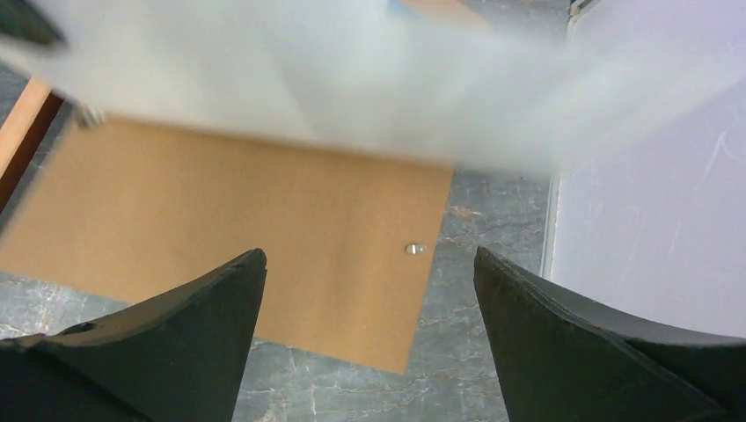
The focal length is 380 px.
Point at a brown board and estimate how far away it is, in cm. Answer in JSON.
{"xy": [154, 200], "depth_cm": 29.6}
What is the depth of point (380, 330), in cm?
33.6
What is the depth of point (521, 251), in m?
0.405
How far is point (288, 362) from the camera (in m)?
0.307
